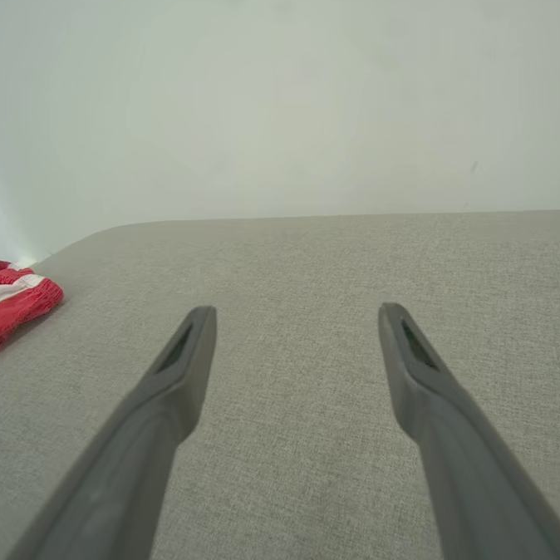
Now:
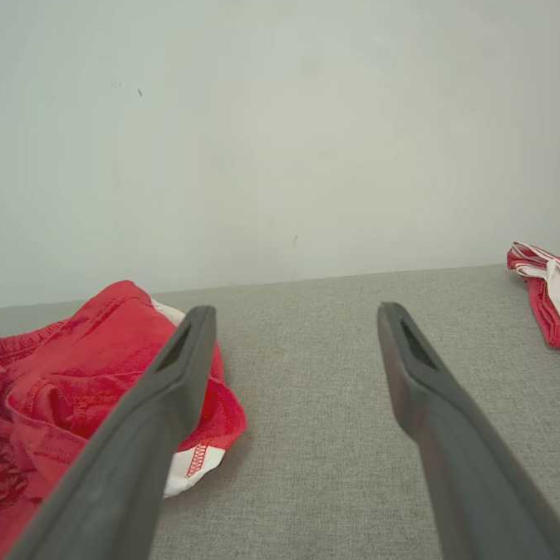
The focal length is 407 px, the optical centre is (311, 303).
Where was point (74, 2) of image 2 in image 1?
out of view
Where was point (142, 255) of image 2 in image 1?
[299, 174]
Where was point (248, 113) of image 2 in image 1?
out of view
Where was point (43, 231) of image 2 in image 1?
[203, 145]
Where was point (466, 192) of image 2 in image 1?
out of view
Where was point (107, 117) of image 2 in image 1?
[278, 11]
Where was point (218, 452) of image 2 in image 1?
hidden
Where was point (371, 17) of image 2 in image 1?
out of view
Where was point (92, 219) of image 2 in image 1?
[252, 133]
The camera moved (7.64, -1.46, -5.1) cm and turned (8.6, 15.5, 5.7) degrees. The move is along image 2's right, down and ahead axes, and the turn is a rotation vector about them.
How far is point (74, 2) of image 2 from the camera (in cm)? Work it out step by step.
Match in image 1: out of view, so can't triangulate
Estimated depth ~ 53.0 cm
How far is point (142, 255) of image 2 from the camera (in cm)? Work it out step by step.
Match in image 1: (299, 174)
Lens distortion: small
Corrected for the turn = (299, 174) rotated by (-8.6, -15.5, -5.7) degrees = (177, 242)
Parallax in x = 177 - 142 = 35 px
Pixels from centre = 177 - 311 = -134 px
Depth = (focal length * move right - pixels from centre * move ahead) / parallax = (407 * 7.64 - (-134) * (-5.1)) / 35 = (3109.48 - 683.4) / 35 = 2426.08 / 35 = 69.3 cm
